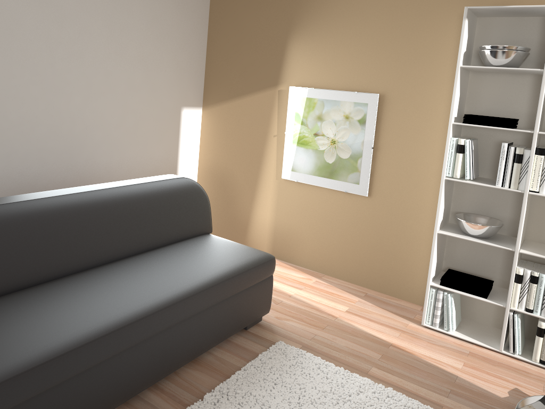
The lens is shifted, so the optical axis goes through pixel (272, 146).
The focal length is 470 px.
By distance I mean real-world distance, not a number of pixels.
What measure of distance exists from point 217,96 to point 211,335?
2487mm

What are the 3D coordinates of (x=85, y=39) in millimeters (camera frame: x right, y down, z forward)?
(-1393, -801, 3497)

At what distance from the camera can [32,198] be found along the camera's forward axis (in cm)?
245

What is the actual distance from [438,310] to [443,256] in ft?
1.33

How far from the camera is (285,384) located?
2406 millimetres

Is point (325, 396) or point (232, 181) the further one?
point (232, 181)

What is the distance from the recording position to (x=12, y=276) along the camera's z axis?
7.17 feet

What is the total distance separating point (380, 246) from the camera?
371 cm

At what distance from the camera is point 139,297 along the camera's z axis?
2252 mm

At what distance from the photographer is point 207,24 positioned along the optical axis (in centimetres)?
455

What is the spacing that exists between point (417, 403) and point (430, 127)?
186 centimetres

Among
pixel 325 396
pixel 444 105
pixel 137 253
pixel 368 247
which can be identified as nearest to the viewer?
pixel 325 396

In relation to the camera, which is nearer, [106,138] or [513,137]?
[513,137]

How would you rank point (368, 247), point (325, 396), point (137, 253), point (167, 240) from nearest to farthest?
point (325, 396) → point (137, 253) → point (167, 240) → point (368, 247)

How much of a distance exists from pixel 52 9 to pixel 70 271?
1864 mm

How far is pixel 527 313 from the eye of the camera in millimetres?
2863

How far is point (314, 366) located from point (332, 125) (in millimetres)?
1891

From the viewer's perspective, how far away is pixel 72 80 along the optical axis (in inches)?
136

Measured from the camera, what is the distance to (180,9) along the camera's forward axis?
13.9 feet

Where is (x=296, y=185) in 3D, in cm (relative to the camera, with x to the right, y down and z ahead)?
(21, 34, 411)

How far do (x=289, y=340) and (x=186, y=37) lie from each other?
2.79 meters

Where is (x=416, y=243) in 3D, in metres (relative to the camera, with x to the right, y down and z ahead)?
(1.09, 0.74, 3.55)

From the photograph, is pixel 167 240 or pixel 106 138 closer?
pixel 167 240
